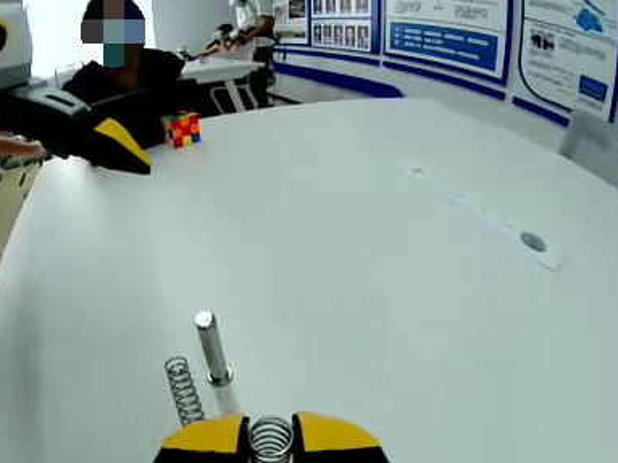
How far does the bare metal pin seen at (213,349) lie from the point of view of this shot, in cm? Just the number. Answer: 18.0
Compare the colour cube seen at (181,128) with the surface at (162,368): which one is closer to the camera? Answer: surface at (162,368)
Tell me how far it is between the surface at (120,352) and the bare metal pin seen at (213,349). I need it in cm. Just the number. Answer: 9.2
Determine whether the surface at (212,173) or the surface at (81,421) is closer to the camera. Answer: surface at (81,421)
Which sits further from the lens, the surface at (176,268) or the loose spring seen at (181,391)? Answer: surface at (176,268)
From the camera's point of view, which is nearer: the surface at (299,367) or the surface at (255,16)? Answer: surface at (299,367)
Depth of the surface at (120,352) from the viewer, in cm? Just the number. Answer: 21.1
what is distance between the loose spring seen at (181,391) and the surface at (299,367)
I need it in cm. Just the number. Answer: 8.0
